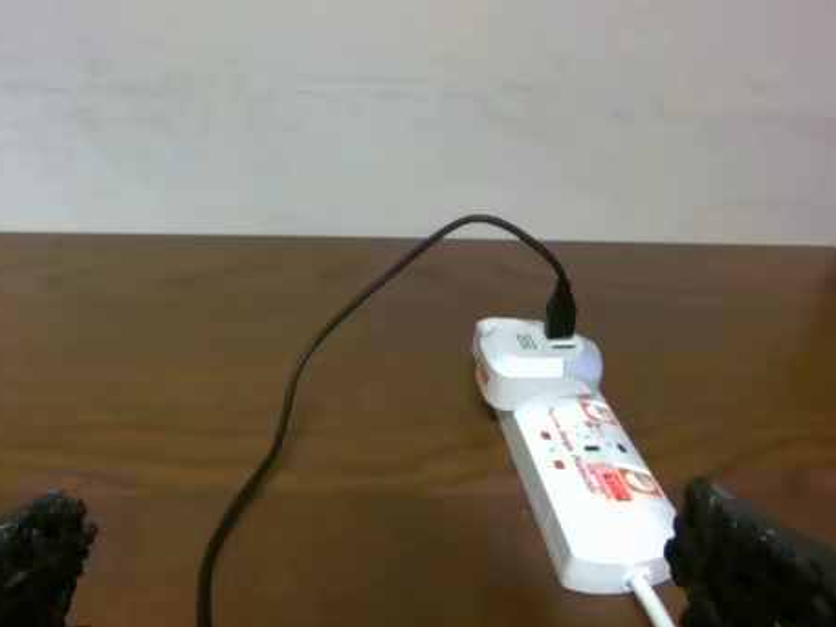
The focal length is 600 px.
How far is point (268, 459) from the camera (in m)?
0.332
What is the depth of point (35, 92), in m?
0.525
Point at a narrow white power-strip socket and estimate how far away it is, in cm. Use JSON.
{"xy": [604, 512], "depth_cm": 27.9}
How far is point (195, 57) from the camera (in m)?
0.519
